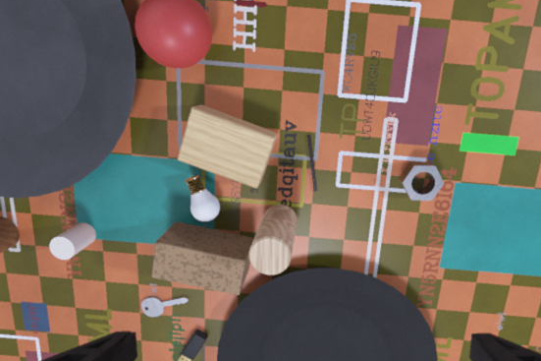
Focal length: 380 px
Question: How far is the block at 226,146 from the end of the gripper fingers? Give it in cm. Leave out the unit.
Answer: 23.8

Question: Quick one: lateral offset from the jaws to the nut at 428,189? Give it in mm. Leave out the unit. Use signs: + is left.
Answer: -111

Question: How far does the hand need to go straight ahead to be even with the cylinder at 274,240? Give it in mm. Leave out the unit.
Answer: 182

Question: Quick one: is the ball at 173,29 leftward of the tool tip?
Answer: Yes

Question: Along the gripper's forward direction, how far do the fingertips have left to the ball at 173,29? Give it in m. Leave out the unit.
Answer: 0.191

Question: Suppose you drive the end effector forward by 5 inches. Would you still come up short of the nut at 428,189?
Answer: Yes

